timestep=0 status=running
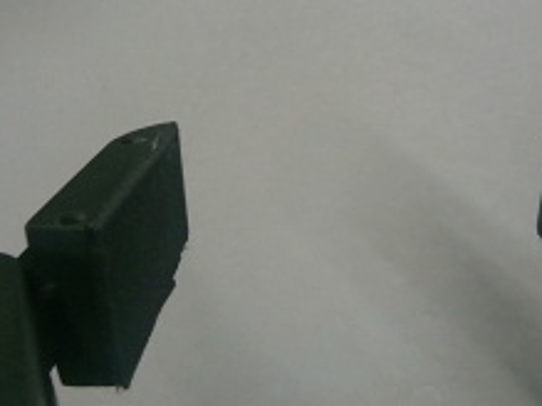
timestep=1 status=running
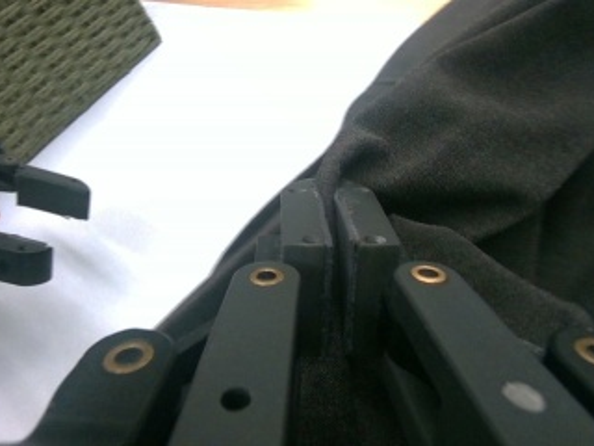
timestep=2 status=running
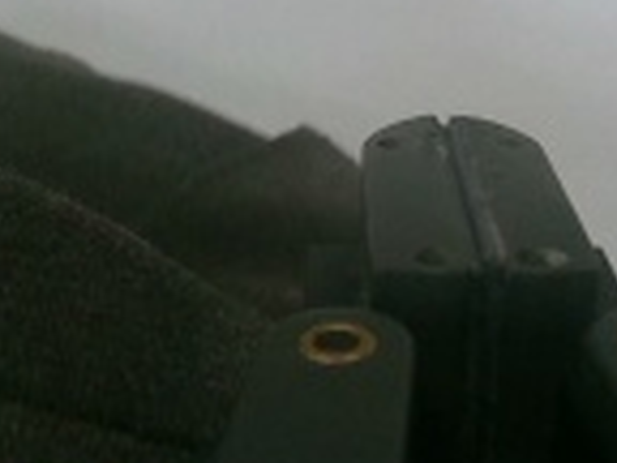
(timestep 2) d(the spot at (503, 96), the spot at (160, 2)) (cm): 8.8
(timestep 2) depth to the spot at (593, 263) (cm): 8.8
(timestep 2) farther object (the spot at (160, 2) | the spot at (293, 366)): spot at (160, 2)
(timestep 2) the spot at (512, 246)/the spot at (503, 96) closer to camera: spot at (512, 246)
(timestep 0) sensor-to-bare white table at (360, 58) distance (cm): 18.9
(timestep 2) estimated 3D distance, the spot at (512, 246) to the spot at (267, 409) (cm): 3.3
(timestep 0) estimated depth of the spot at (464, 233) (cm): 14.4
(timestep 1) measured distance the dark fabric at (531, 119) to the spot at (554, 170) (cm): 2.3
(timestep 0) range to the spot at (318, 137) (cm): 18.0
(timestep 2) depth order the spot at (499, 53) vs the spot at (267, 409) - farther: spot at (499, 53)
